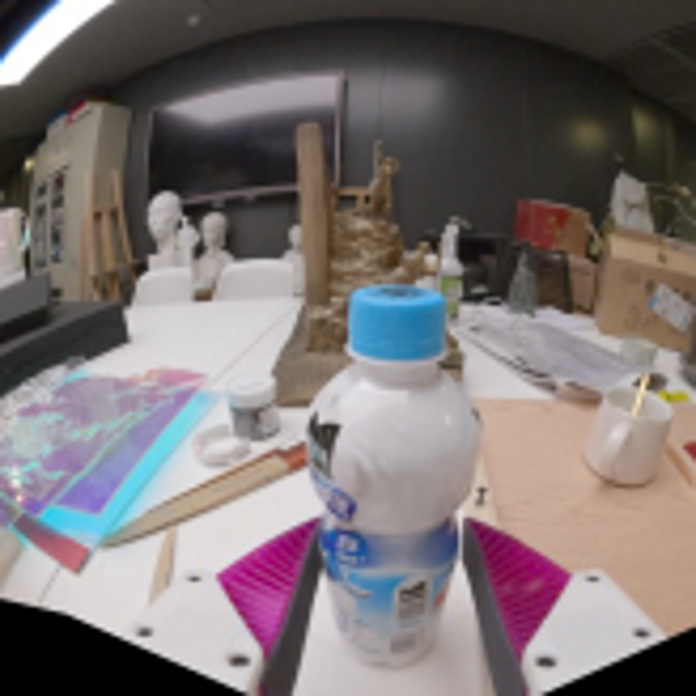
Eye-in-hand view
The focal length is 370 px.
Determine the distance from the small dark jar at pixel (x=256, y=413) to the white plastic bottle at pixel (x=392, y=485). Approx. 32 centimeters
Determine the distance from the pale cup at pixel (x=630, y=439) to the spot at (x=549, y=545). Approx. 13 centimeters
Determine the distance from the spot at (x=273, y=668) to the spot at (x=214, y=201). Approx. 284 centimeters
